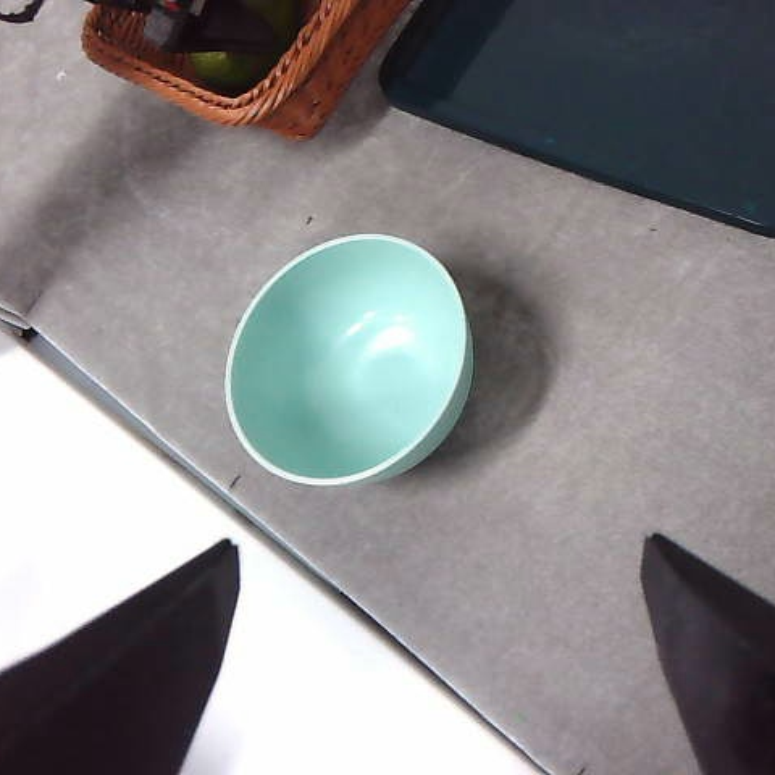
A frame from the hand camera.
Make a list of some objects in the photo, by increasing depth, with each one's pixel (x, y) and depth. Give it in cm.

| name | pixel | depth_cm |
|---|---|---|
| mint green bowl | [352, 362] | 38.1 |
| brown wicker basket | [297, 97] | 41.4 |
| green avocado | [225, 73] | 44.5 |

